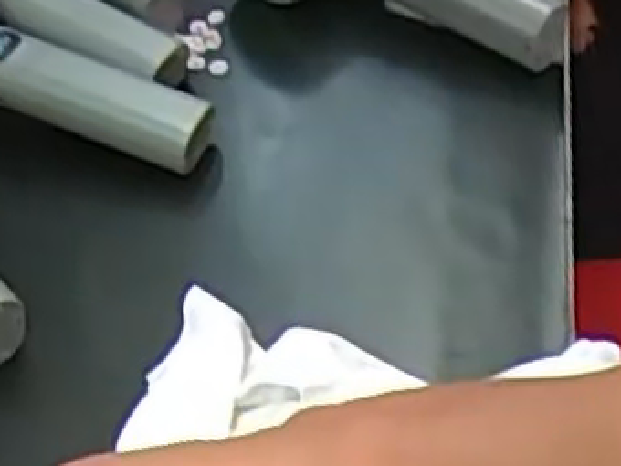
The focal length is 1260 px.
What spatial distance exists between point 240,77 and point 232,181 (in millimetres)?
57

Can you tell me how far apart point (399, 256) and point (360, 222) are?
2.3cm

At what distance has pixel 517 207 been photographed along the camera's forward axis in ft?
1.575

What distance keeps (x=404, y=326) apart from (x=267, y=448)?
10.96 inches

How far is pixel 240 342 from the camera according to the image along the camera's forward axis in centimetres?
41.6

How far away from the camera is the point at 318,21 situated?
559 mm

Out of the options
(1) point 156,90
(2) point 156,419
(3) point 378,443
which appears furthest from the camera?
(1) point 156,90

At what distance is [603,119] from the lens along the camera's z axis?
0.815m

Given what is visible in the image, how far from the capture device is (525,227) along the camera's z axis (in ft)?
1.556

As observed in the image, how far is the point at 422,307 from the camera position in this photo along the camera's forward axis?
1.518 ft

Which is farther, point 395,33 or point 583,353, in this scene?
point 395,33

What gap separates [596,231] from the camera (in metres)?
0.842

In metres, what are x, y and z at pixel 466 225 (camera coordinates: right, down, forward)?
(0.058, -0.003, 0.477)

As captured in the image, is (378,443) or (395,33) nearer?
(378,443)

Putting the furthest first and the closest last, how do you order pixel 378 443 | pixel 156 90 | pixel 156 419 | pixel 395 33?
1. pixel 395 33
2. pixel 156 90
3. pixel 156 419
4. pixel 378 443

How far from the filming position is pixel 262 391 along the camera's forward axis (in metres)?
0.400

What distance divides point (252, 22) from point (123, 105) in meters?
0.103

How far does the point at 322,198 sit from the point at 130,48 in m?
0.102

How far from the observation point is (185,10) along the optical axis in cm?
55.6

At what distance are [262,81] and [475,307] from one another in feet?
0.534

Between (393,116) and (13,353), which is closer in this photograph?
(13,353)

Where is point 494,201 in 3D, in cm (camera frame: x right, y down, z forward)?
(6.9, -1.2, 48.2)

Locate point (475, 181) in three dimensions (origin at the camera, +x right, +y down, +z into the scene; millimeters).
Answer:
(63, -20, 489)
